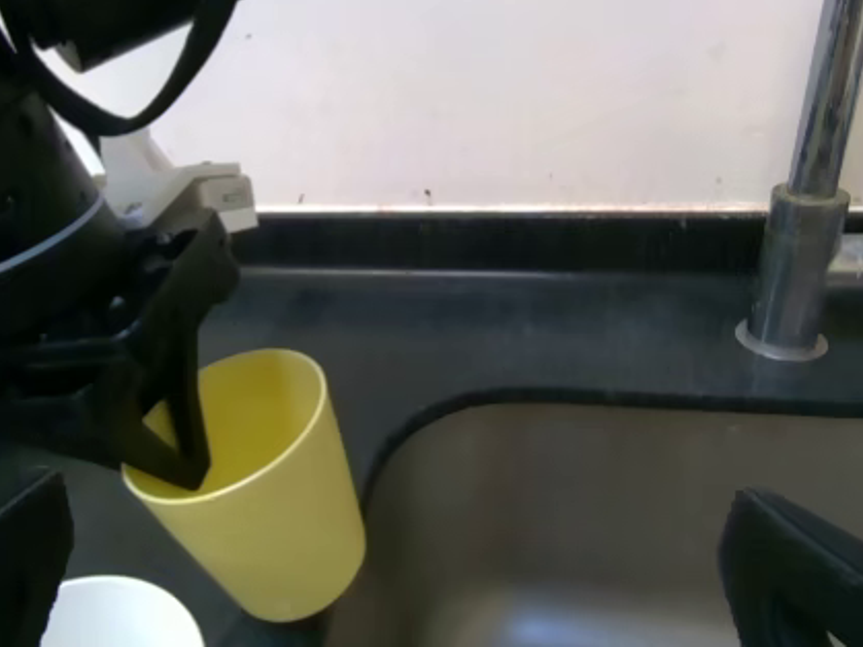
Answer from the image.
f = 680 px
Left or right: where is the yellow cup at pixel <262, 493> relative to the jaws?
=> left
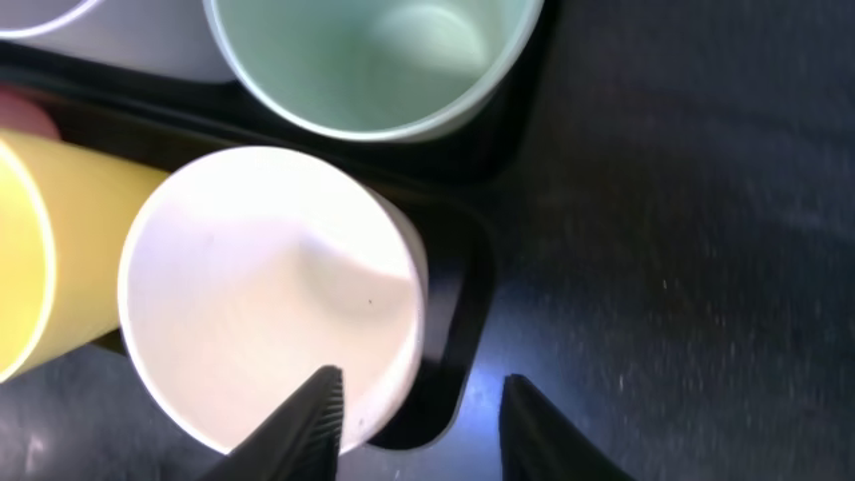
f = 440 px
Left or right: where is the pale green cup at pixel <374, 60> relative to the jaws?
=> left
